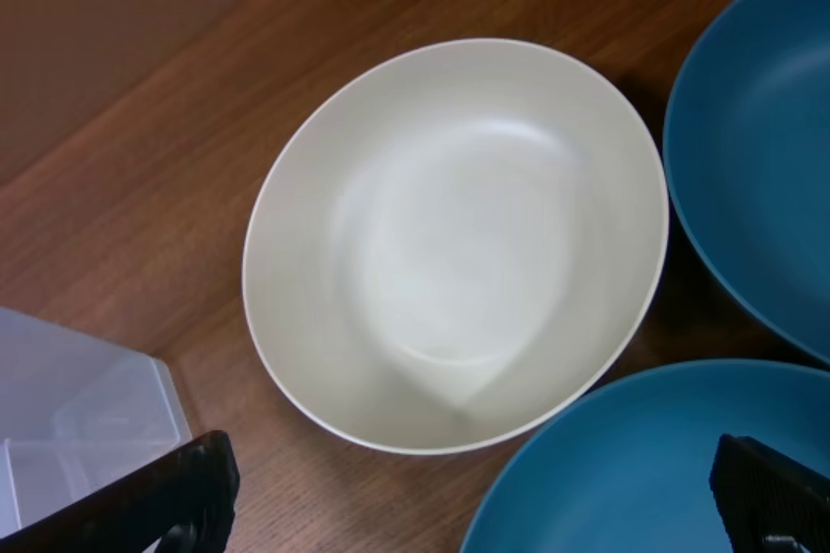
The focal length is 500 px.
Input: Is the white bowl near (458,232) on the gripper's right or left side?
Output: left
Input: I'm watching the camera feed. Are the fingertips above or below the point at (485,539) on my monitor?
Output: Above
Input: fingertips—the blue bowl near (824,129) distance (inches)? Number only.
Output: 9.7
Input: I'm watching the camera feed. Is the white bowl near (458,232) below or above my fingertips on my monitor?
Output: Above
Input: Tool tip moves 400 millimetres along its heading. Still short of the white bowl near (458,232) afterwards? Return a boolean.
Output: False
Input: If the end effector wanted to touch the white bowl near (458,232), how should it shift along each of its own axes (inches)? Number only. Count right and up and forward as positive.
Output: -0.7, -0.9, 7.4
